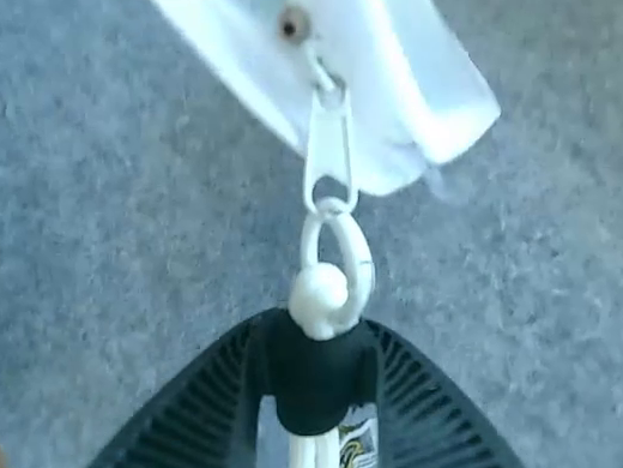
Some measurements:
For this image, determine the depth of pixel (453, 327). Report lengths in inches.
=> About 8.7 inches.
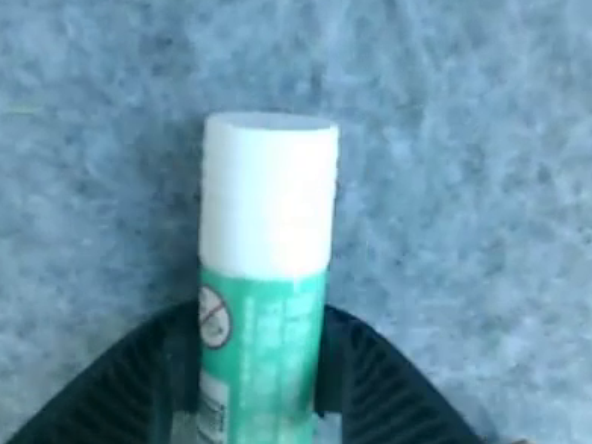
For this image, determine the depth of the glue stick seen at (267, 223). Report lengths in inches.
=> About 3.8 inches.
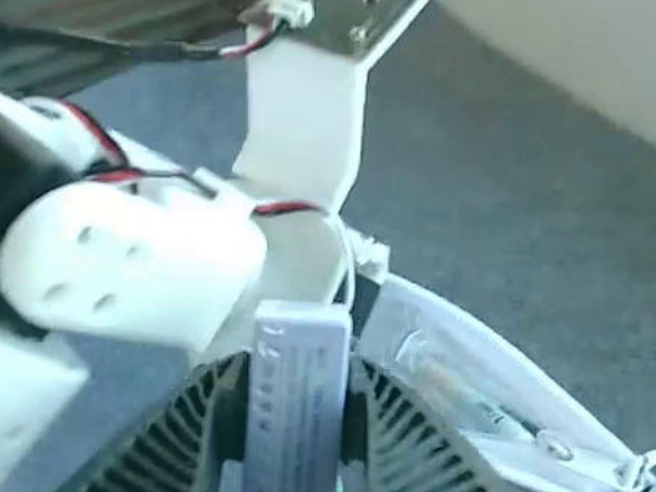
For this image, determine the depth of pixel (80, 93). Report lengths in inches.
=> About 24.7 inches.
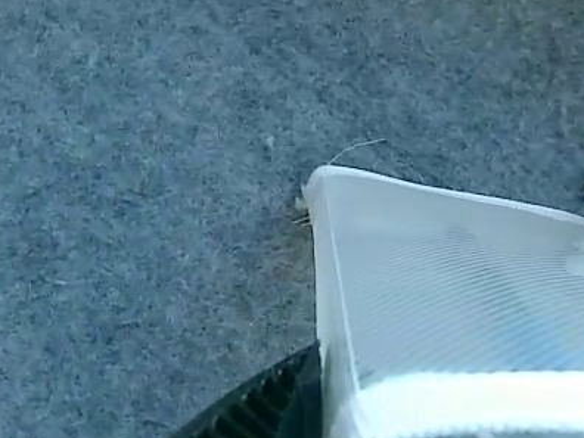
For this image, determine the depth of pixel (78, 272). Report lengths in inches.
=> About 11.6 inches.
